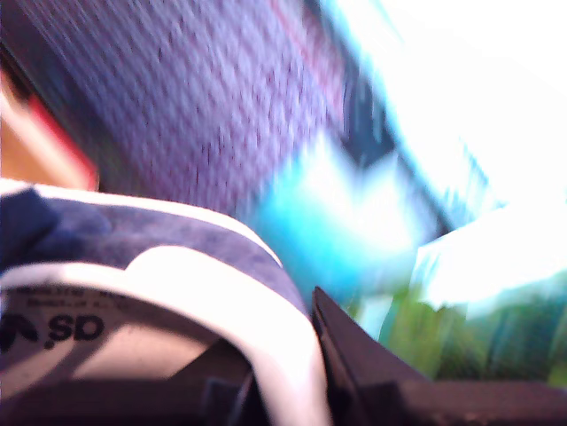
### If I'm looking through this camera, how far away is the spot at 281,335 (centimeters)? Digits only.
7.7

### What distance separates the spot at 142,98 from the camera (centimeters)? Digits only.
31.8

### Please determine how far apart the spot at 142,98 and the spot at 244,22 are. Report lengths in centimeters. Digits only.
11.0

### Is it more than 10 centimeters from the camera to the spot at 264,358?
no

